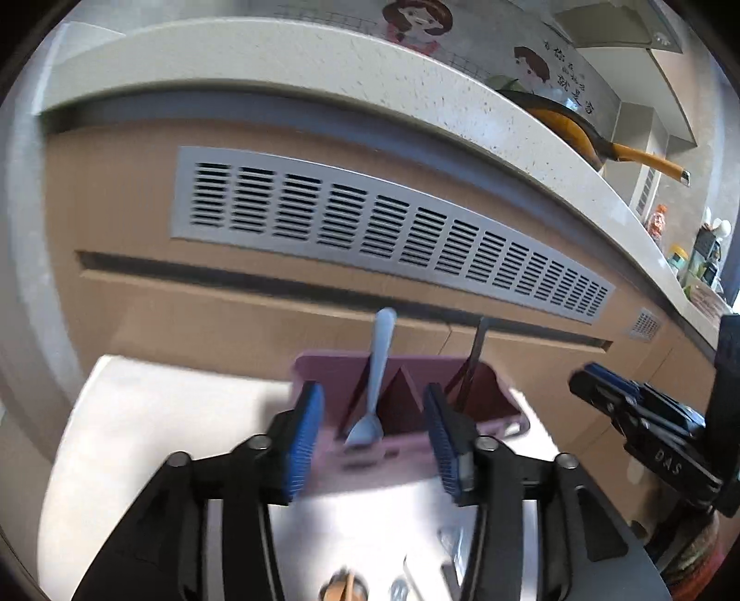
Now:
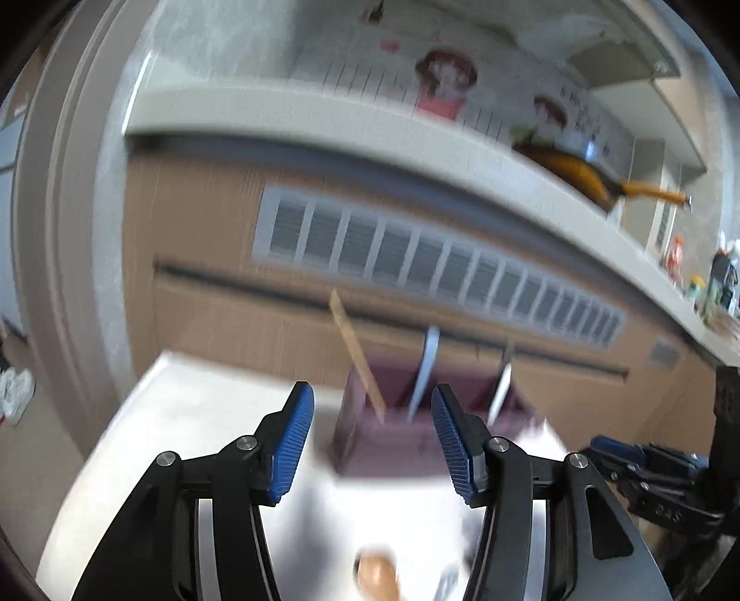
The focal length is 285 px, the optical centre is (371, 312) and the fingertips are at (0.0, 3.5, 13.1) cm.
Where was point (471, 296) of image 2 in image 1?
[444, 263]
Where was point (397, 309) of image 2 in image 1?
[351, 283]
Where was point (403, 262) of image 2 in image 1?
[359, 228]
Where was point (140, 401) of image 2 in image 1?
[86, 406]
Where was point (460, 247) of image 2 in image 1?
[432, 210]
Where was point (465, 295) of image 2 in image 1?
[436, 262]
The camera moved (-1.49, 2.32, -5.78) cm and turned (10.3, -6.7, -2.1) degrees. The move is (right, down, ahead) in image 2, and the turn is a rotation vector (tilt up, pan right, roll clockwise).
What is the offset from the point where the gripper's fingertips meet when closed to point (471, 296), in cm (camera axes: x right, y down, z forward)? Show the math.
Match in image 1: (444, 263)
Lens distortion: small
With the camera's turn undone = (444, 263) rotated by (-10.3, 6.7, 2.1) degrees = (480, 317)
Shift in y = 317 - 296 = 21 px
Pixels from centre = 317 - 312 = 5 px
Depth = (focal length * move down - pixels from centre * move ahead) / shift = (285 * 2.32 - 5 * (-5.78)) / 21 = (661.2 - (-28.9)) / 21 = 690.1 / 21 = 32.9 cm
Right of the camera ≈ 12.1 cm
Down from the camera ≈ -1.9 cm
Offset = (right, down, depth) - fingertips = (12.1, -1.9, 32.9) - (0.0, 3.5, 13.1) = (12.1, -5.4, 19.8) cm
Between the fingers? no
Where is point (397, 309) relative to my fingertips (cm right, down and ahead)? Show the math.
Match in image 1: (351, 283)
Lens distortion: small
With the camera's turn undone = (351, 283) rotated by (-10.3, 6.7, 2.1) degrees = (385, 334)
Shift in y = 334 - 309 = 25 px
Pixels from centre = 334 - 312 = 22 px
Depth = (focal length * move down - pixels from centre * move ahead) / shift = (285 * 2.32 - 22 * (-5.78)) / 25 = (661.2 - (-127.16)) / 25 = 788.36 / 25 = 31.5 cm
Right of the camera = (x - centre x) * depth / focal length = (397 - 371) * 31.5 / 285 = 2.9 cm
Down from the camera = (y - centre y) * depth / focal length = (309 - 312) * 31.5 / 285 = -0.3 cm
Offset = (right, down, depth) - fingertips = (2.9, -0.3, 31.5) - (0.0, 3.5, 13.1) = (2.9, -3.8, 18.4) cm
Between the fingers? no
